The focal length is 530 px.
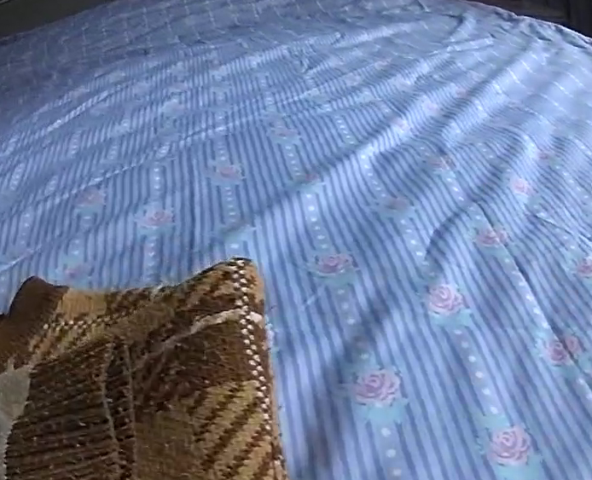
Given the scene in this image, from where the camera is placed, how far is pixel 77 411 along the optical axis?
190mm

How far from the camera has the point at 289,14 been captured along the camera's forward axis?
113.9cm

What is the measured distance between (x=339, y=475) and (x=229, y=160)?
0.913 feet

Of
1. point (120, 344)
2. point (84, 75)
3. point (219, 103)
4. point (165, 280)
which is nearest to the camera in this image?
point (120, 344)

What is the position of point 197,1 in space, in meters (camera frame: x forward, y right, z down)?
(1.230, -0.209, -0.616)

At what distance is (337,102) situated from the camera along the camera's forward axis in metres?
0.52

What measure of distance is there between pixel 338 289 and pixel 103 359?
0.13m

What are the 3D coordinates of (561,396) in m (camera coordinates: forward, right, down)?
(0.213, 0.126, 0.062)

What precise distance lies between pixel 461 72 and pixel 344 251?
1.379 feet

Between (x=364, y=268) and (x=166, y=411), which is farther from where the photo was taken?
(x=364, y=268)

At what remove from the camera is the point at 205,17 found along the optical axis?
1.14 metres

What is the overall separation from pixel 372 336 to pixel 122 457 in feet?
0.42

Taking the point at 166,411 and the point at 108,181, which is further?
the point at 108,181

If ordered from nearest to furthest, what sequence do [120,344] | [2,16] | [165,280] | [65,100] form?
[120,344], [165,280], [65,100], [2,16]

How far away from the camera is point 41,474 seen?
6.55 inches

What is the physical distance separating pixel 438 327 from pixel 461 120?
0.887 ft

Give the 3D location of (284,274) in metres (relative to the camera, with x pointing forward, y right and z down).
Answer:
(0.289, -0.006, 0.019)

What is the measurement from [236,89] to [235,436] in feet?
1.61

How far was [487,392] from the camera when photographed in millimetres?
217

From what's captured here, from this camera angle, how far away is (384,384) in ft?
0.73

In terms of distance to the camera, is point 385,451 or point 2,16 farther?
point 2,16

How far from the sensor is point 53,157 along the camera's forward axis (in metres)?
0.49

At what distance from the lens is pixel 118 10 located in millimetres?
1304
